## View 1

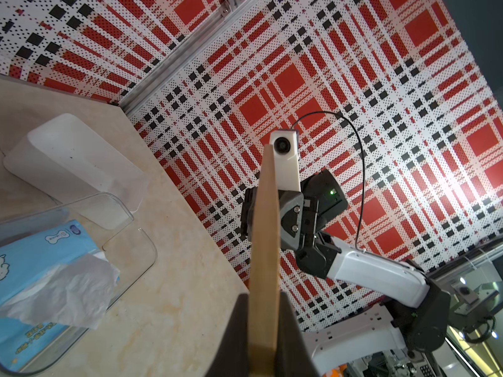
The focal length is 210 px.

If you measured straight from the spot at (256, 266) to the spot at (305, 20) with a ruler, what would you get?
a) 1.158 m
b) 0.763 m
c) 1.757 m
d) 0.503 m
b
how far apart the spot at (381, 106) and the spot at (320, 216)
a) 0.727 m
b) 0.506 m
b
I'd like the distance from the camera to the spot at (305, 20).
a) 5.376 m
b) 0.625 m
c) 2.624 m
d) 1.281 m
b
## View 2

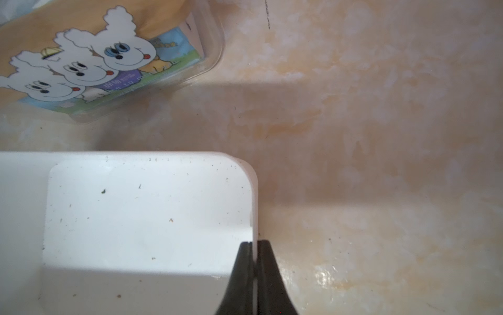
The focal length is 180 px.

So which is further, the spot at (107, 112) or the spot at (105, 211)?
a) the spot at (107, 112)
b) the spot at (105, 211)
a
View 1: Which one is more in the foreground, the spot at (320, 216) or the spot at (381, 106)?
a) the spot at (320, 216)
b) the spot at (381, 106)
a
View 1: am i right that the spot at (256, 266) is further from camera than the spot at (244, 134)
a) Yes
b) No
b
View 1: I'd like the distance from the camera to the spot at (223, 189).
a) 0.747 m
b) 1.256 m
a
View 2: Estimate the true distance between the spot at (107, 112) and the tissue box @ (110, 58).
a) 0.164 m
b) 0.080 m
b
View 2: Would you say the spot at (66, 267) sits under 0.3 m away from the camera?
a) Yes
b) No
a
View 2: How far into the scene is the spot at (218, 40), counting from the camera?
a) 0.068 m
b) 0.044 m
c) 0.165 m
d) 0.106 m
c
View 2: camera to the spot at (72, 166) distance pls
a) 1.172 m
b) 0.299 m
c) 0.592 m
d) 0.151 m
d
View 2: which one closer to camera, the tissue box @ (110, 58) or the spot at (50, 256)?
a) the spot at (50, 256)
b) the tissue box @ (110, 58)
b
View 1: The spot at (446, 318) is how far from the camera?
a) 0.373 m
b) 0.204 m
a
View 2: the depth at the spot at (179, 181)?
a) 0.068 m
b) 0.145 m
b
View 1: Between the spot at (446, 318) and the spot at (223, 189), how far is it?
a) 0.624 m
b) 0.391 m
a
